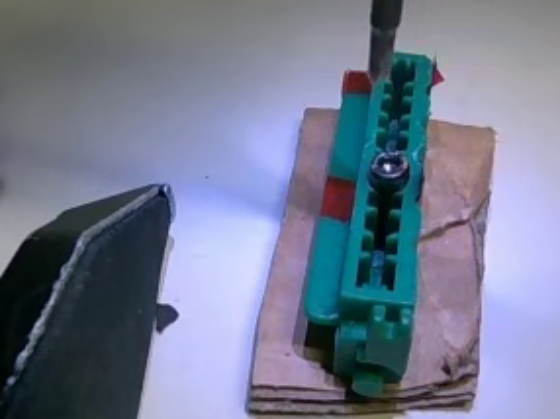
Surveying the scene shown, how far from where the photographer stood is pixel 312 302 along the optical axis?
0.092 metres

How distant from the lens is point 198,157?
4.67 inches

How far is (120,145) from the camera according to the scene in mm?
121

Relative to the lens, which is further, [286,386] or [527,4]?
[527,4]

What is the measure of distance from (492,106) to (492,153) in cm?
1.3

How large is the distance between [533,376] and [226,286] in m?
0.042

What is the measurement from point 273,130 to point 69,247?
0.050 meters

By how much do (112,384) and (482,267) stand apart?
0.049 meters

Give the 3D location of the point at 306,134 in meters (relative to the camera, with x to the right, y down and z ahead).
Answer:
(0.004, -0.012, 0.116)

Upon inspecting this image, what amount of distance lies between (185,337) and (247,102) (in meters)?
0.042

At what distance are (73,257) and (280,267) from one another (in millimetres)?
33

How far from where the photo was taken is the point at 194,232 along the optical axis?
0.363 feet

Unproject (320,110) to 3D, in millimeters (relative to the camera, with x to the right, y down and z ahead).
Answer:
(6, -16, 118)

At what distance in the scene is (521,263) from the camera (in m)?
0.105

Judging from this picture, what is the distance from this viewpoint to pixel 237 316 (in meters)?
0.102

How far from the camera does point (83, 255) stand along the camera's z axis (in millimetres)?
77

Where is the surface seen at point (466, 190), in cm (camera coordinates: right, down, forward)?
(2.7, -0.3, 10.7)

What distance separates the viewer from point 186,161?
0.118 m

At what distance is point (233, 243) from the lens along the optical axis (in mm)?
109
